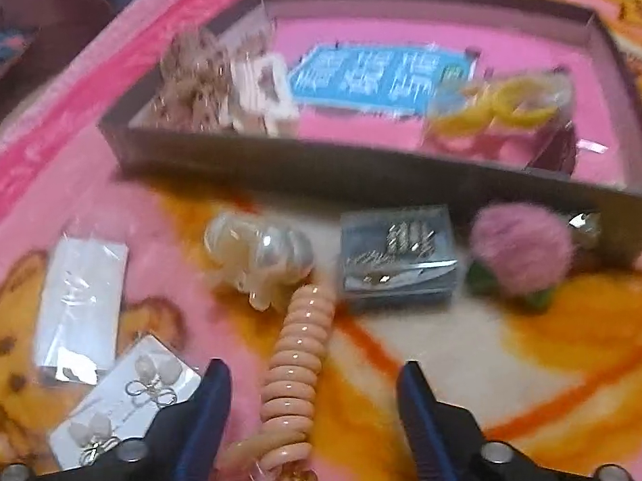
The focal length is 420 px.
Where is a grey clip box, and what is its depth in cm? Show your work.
Position in the image: (399, 251)
Endpoints: (338, 261), (457, 254)
Span in the image = sqrt((457 - 338)^2 + (261 - 254)^2) = 119 px
Actual span ≈ 4.4 cm
Distance from the camera = focal length * actual span / span in the image = 420 * 4.4 / 119 = 15.5 cm
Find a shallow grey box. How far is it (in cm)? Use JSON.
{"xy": [385, 170], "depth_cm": 16.2}
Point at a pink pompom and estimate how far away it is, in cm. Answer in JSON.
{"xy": [517, 251], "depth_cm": 13.4}
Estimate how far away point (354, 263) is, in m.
0.15
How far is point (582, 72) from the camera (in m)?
0.23
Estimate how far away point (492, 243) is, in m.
0.14
